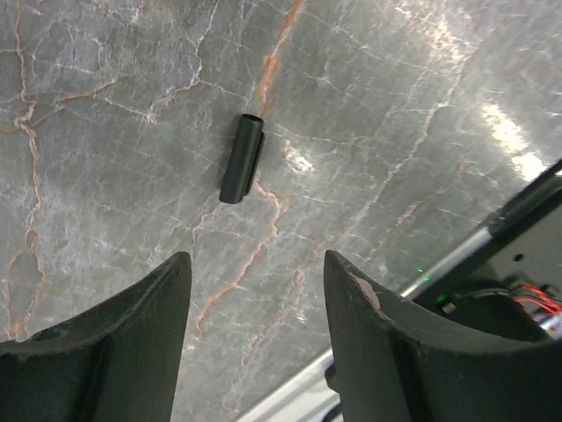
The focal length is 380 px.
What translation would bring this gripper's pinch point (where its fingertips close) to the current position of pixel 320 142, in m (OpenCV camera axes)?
(0.029, -0.052, 0.036)

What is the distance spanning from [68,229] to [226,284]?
0.292 feet

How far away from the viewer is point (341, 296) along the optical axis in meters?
0.118

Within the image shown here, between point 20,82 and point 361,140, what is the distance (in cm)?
15.1

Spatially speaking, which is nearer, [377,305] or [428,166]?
[377,305]

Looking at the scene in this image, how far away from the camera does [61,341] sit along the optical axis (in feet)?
0.215

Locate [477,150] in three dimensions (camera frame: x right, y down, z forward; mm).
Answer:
(102, -32, 204)

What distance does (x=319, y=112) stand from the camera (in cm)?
17.8

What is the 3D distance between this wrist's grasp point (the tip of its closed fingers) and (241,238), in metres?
0.057

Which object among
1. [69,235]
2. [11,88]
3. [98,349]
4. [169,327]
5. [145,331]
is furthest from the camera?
[69,235]

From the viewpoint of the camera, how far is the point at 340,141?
0.187m

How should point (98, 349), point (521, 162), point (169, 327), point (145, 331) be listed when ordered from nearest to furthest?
point (98, 349)
point (145, 331)
point (169, 327)
point (521, 162)

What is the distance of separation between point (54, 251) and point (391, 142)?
7.04 inches

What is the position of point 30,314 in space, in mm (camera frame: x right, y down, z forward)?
(-141, 58, 204)

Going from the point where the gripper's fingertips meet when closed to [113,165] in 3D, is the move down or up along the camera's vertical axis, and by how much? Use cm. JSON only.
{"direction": "up", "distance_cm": 4.0}

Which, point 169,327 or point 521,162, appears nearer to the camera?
point 169,327

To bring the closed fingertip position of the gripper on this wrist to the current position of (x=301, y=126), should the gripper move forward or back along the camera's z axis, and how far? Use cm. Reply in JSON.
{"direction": "forward", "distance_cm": 3.0}

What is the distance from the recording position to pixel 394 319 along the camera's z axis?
0.278 ft

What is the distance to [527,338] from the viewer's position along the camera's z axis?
204 millimetres

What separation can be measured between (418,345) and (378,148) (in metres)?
0.140

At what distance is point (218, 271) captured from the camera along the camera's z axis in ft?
0.698

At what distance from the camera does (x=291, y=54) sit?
0.162 metres

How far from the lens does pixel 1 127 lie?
154 mm

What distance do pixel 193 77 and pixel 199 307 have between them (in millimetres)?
131

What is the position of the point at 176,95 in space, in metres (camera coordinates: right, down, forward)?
(-0.045, -0.050, 0.162)

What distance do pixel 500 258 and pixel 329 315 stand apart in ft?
0.500

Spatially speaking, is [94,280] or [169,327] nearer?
[169,327]
